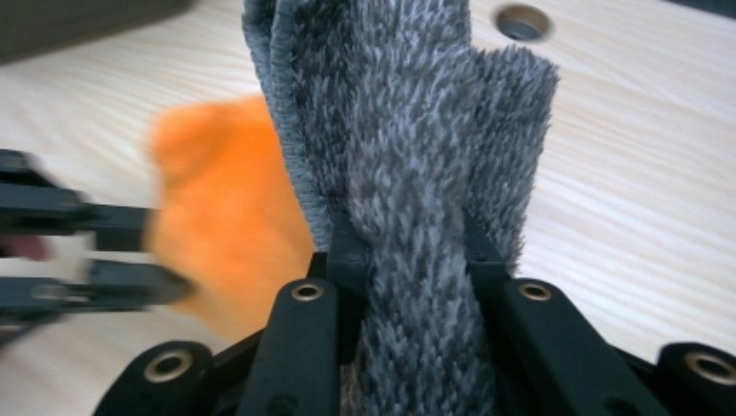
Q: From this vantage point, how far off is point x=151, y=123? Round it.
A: It's roughly 27 cm from the lens.
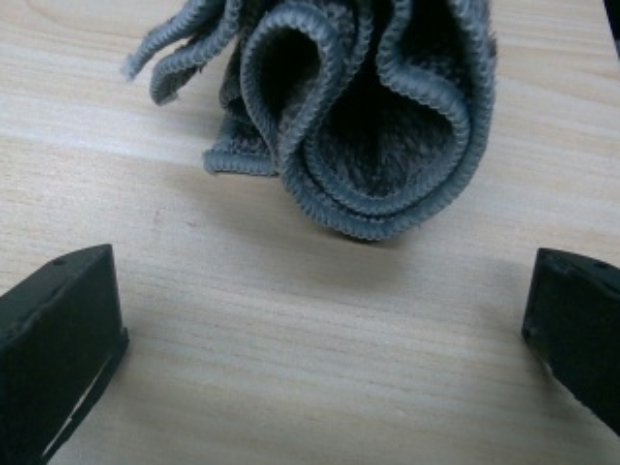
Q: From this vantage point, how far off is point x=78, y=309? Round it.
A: It's roughly 6 cm from the lens.
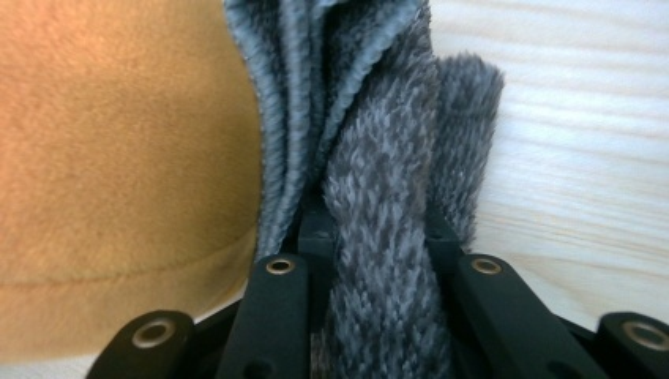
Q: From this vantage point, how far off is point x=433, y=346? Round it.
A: It's roughly 7 cm from the lens.
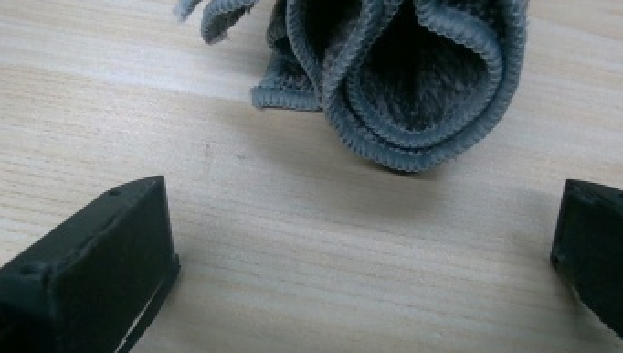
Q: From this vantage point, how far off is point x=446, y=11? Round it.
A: It's roughly 8 cm from the lens.
